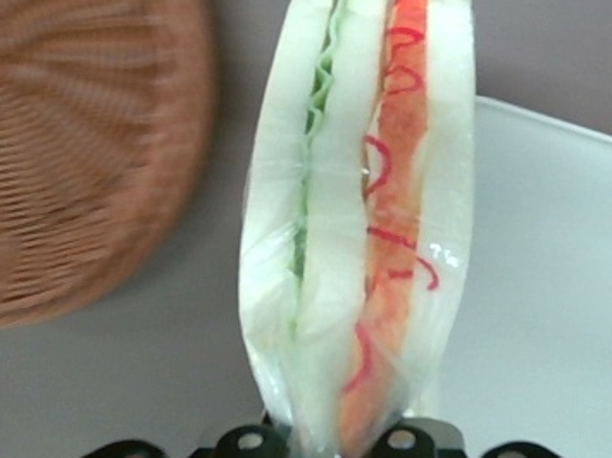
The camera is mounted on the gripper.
camera-to-point at (156,76) distance: 35.9 cm.
camera range to the point at (357,410): 12.6 cm.
the sandwich at pixel (362,209) camera range: 13.9 cm.
distance from camera to the point at (76,240): 39.0 cm.
sensor-to-point at (18,417) distance: 47.8 cm.
sensor-to-point at (119,369) distance: 45.0 cm.
nearer the camera, the point at (464,33) or the point at (380,247): The point at (380,247).
